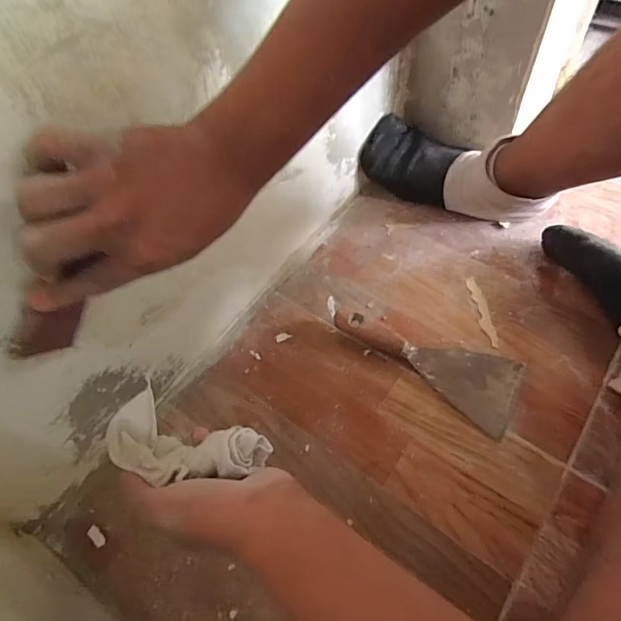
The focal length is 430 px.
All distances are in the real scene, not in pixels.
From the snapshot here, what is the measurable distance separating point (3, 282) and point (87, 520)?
246 millimetres

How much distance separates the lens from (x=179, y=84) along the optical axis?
0.975 ft

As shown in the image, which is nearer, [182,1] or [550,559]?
[182,1]

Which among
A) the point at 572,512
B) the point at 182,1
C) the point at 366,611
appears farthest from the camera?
the point at 572,512

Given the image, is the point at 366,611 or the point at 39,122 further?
the point at 39,122

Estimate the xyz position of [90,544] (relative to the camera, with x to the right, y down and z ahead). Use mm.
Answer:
(-193, 207, 385)

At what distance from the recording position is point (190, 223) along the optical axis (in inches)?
10.17

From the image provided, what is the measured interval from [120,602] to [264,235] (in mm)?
350

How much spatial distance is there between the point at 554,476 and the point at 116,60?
0.467 m

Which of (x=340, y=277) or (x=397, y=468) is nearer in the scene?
(x=397, y=468)

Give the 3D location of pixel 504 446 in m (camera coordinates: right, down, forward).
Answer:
(0.186, 0.130, 0.399)

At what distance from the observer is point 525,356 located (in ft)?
1.451

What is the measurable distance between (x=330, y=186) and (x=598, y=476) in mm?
410

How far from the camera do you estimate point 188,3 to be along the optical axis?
10.83 inches

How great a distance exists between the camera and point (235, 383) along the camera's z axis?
1.516 ft

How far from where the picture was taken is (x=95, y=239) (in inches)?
9.46

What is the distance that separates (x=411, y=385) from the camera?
17.19 inches

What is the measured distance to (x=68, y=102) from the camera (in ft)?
0.815

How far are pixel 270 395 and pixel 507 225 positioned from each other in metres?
0.364

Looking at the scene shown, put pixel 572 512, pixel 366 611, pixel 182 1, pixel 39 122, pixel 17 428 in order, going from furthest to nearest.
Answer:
pixel 572 512 → pixel 17 428 → pixel 182 1 → pixel 39 122 → pixel 366 611

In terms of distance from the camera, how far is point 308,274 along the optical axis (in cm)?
52.4

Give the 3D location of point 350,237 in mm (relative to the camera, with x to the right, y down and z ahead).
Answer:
(53, -94, 554)

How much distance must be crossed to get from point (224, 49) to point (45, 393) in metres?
0.284
